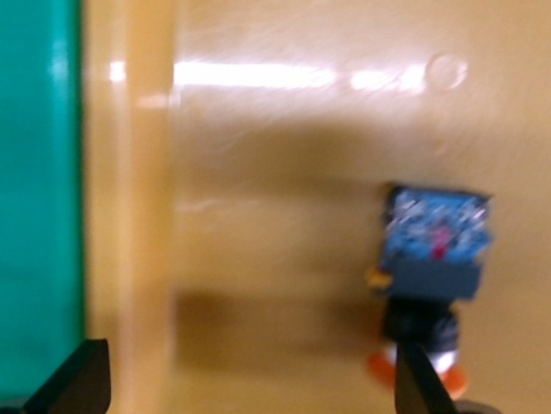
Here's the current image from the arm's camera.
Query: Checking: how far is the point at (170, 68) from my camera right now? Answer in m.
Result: 0.193
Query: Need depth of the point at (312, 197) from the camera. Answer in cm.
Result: 20.3
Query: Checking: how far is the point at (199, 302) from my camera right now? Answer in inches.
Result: 8.4
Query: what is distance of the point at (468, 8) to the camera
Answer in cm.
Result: 18.4
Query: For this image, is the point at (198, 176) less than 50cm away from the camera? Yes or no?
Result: yes
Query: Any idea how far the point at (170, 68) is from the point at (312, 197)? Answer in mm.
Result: 77
